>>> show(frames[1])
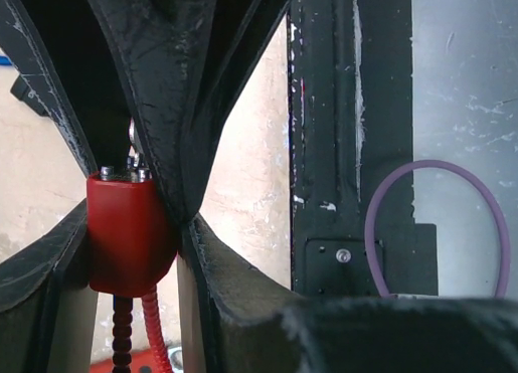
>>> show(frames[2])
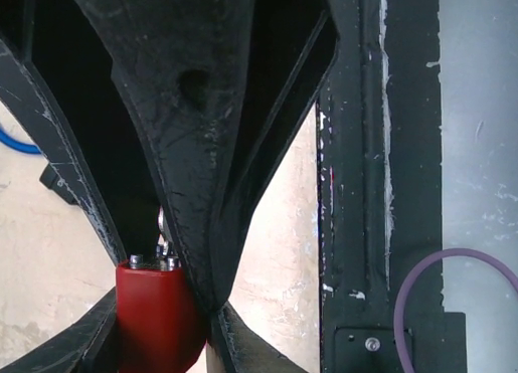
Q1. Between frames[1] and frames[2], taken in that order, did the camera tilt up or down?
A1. up

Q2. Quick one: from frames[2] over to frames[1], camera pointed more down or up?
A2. down

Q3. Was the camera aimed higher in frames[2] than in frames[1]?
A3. yes

